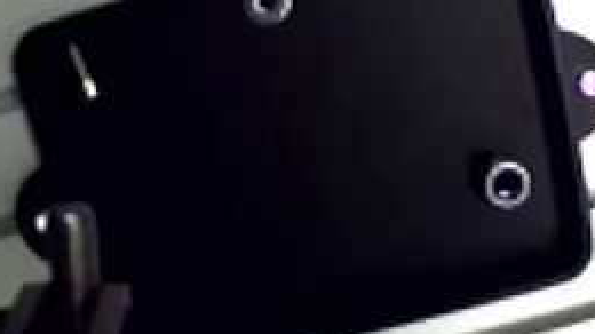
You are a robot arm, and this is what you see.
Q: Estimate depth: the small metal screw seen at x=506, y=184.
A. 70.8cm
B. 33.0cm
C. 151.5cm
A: B
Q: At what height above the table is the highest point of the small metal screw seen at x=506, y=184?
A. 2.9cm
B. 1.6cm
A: B
